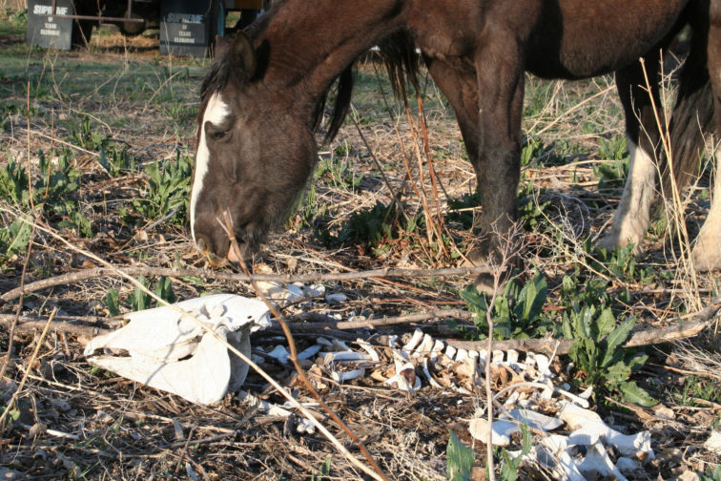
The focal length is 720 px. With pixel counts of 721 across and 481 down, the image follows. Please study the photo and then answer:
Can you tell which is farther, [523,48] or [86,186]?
[86,186]

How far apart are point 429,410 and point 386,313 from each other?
0.80 metres

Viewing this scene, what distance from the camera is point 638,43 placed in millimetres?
3402

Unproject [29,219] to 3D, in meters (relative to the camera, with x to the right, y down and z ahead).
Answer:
(-1.45, -0.09, 3.16)

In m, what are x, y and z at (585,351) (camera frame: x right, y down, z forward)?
(0.77, 0.38, 2.49)

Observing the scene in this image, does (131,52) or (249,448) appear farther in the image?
(131,52)

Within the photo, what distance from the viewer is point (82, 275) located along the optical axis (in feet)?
7.86

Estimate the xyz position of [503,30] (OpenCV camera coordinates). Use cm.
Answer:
(58, -86, 295)

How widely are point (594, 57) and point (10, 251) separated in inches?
108

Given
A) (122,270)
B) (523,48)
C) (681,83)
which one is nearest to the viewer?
(122,270)

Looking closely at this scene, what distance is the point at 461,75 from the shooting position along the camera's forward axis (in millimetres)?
3307

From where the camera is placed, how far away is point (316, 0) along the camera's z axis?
3064mm

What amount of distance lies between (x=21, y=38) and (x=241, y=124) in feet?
31.2

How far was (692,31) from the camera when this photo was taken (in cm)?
378

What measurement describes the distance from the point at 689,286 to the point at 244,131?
6.51 feet

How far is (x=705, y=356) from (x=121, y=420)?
2.03 m

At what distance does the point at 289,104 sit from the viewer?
10.3 ft

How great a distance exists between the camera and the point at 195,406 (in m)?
2.23

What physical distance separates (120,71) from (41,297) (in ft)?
19.8

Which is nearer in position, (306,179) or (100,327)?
(100,327)

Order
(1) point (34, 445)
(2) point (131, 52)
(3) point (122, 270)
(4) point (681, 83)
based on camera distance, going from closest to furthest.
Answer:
(1) point (34, 445) → (3) point (122, 270) → (4) point (681, 83) → (2) point (131, 52)

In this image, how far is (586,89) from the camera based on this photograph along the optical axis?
865 cm

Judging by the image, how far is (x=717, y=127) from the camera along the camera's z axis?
12.0 ft
